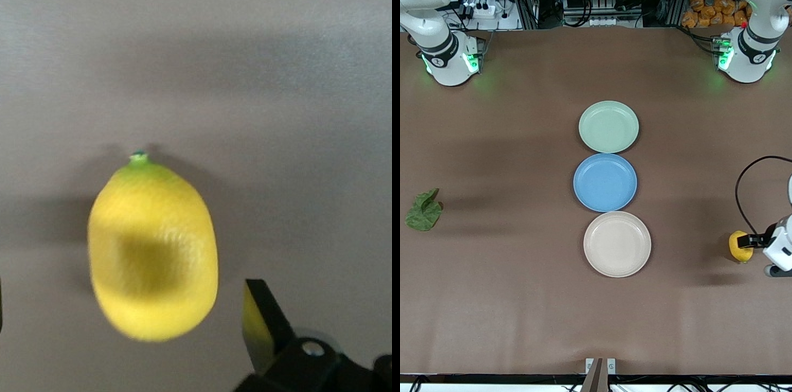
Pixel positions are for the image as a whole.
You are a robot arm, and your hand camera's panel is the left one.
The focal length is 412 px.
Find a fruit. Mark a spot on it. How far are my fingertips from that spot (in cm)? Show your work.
Where the fingertips would meet: pixel (123, 299), depth ≈ 16.4 cm
Fruit: pixel (153, 251), depth ≈ 18.2 cm
Ahead = object depth - fingertip depth = 18.2 - 16.4 = 1.8 cm
Right of the fingertips ≈ 1.3 cm
Down from the fingertips ≈ -1.4 cm
Straight-line distance = √(ahead² + right² + down²) = √(1.8² + 1.3² + (-1.4)²) = 2.6 cm
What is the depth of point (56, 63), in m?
0.213
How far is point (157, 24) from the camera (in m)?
0.212
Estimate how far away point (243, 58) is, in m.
0.218
